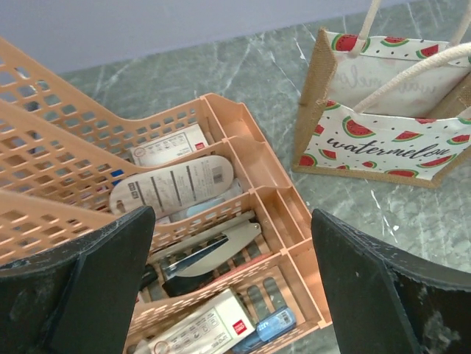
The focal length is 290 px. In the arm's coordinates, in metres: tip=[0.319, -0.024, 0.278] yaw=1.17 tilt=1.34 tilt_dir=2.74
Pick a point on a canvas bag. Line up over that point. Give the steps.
Canvas bag: pixel (408, 150)
Going straight down, the gripper lands at: (242, 274)
Error right in the picture ≈ 0.213 m
Error up in the picture ≈ 0.148 m
Picture right, in the arm's axes = (cos(yaw), sin(yaw)) = (cos(1.17), sin(1.17)) = (0.390, 0.921)
Picture up, in the arm's axes = (-sin(yaw), cos(yaw)) = (-0.921, 0.390)
Move = error right · picture right + error up · picture up = 0.213 · (0.390, 0.921) + 0.148 · (-0.921, 0.390) = (-0.053, 0.254) m
Target = tip + move = (0.319, -0.024) + (-0.053, 0.254) = (0.266, 0.230) m
Length of the move = √((-0.053)² + 0.254²) = 0.259 m
Lined up before moving (within 0.02 m)? 0.259 ≥ 0.02, so no
